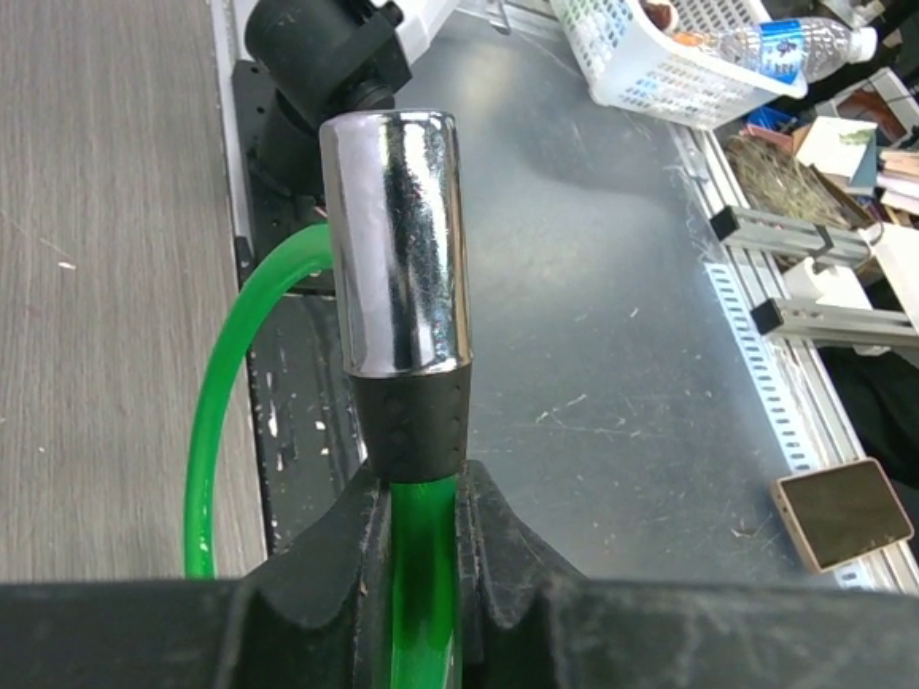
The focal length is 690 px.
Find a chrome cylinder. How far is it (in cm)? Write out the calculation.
Pixel: (390, 150)
Edges: (386, 112), (410, 374)
Size in pixels = √((410 − 386)² + (374 − 112)²) = 263 px
Actual size ≈ 3.8 cm
Distance from the camera = focal length × actual size / size in pixels = 690 × 3.8 / 263 = 10.0 cm
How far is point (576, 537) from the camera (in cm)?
46.3
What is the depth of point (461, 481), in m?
0.12
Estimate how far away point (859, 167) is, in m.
2.21
